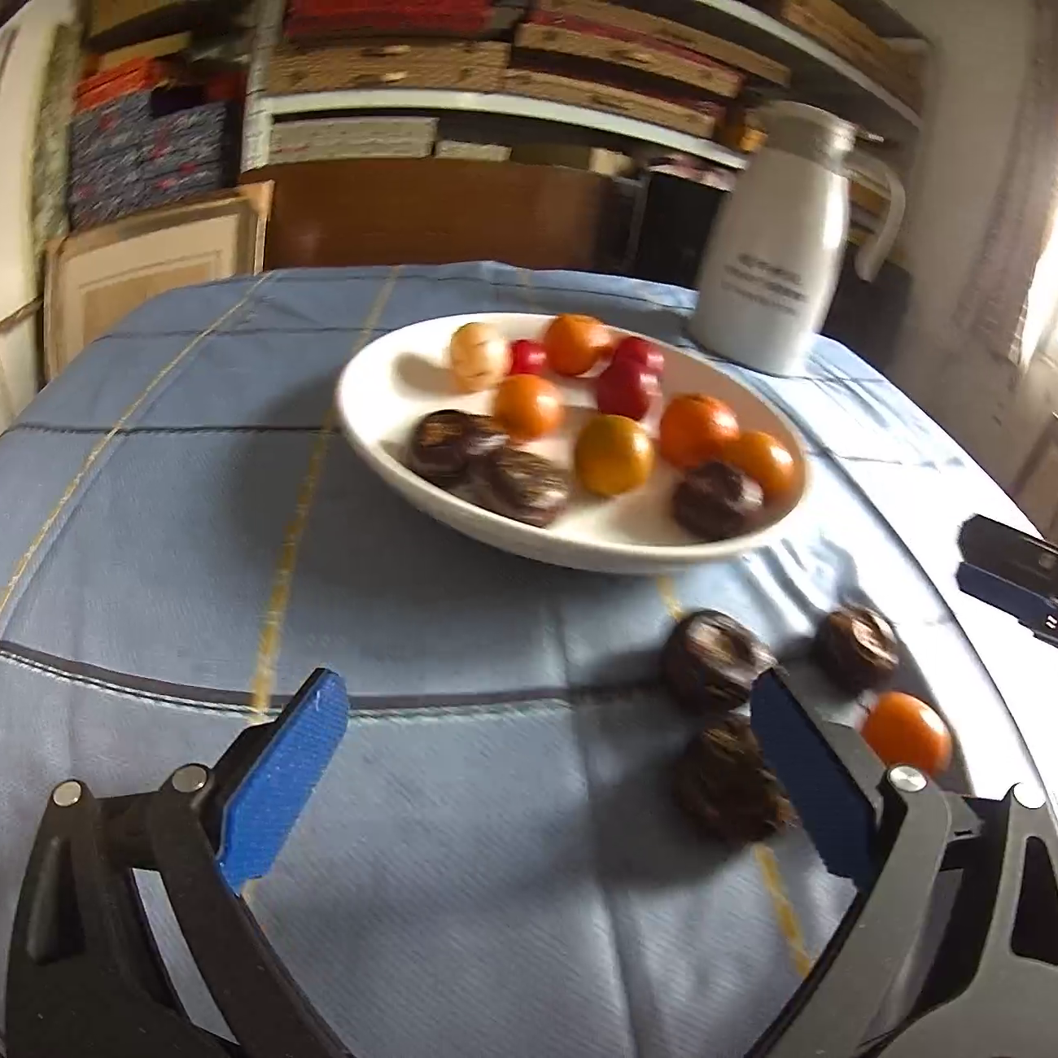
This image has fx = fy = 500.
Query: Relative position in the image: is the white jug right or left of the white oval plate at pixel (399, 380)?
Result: Right
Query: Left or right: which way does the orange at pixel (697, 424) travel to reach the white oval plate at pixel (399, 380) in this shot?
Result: Left
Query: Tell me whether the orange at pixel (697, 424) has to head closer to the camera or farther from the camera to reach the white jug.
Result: Farther
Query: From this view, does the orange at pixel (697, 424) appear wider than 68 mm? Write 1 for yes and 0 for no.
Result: 0
